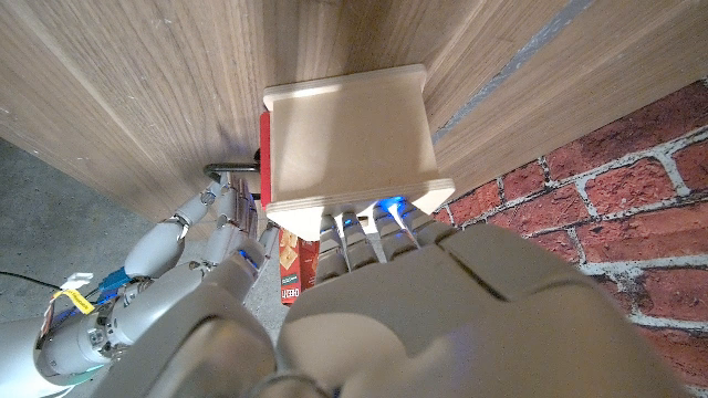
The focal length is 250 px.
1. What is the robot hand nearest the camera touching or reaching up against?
A pale wooden box
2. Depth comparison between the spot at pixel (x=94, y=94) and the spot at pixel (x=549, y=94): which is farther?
The spot at pixel (x=549, y=94), I'd say.
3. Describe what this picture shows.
Two grey robot hands are at a pale wooden box with a red front and a black handle, with wood panelling and a red brick surface around it.
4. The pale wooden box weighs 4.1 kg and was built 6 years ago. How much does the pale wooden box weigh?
4.1 kg
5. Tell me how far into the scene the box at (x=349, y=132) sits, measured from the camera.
Maybe 19.6 cm.
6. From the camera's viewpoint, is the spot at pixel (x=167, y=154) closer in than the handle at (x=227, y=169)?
Nope.
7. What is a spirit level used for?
It is used to check whether a surface is level or upright.
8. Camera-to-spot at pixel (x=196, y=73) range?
Approximately 20.3 cm.
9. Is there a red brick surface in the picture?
Yes, on the right
